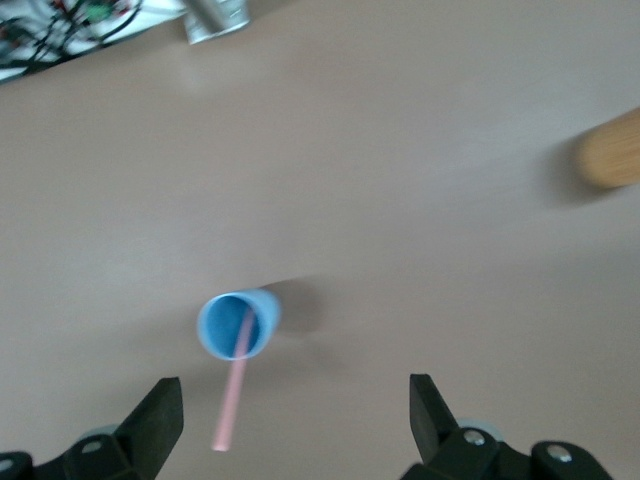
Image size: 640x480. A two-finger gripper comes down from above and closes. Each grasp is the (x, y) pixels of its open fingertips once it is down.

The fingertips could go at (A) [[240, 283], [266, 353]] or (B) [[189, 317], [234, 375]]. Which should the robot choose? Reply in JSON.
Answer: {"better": "A", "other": "slips"}

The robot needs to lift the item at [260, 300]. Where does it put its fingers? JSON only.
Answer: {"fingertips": [[219, 291], [261, 353]]}

